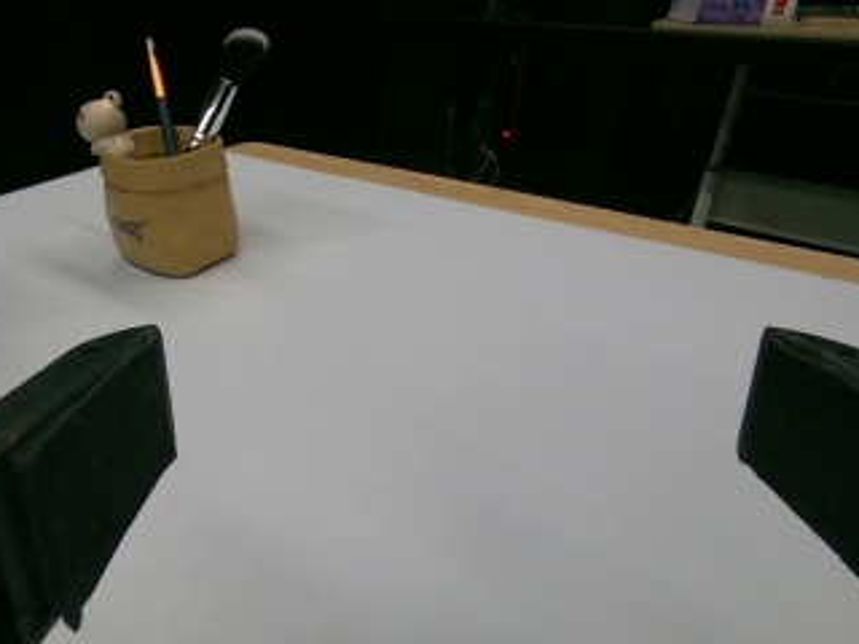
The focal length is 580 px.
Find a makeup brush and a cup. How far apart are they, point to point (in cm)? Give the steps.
Makeup brush: at (245, 44), depth ≈ 35.0 cm
Cup: at (170, 210), depth ≈ 34.7 cm
Gap in the image plane ≈ 11.1 cm
Depth gap = 35.0 - 34.7 = 0.3 cm
Total distance = √(gap in the image plane² + depth gap²) = √(11.1² + 0.3²) = 11.1 cm
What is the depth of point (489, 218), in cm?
44.8
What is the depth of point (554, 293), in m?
0.35
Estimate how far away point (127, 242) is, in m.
0.37
